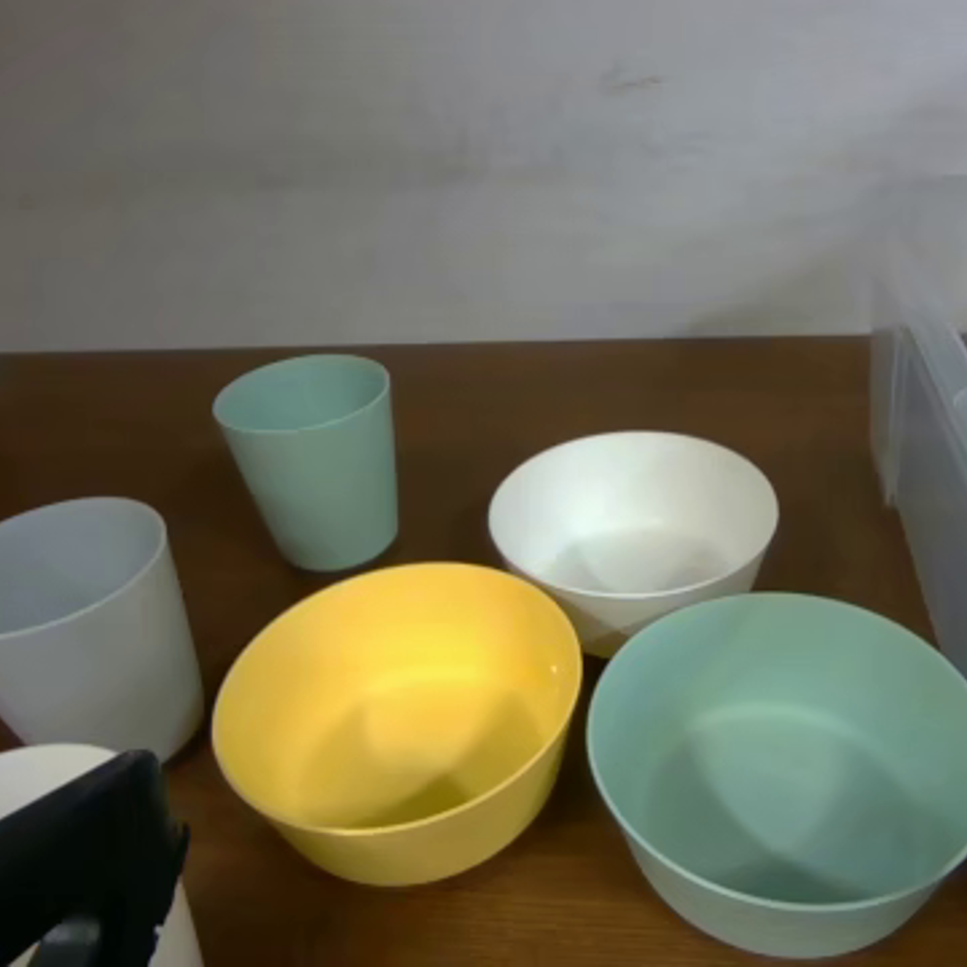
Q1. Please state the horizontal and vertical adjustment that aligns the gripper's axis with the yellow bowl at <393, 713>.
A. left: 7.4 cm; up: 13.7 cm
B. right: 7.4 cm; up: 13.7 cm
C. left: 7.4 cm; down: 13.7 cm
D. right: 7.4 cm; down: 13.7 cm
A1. C.

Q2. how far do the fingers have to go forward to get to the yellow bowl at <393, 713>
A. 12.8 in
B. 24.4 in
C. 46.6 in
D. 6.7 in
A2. D.

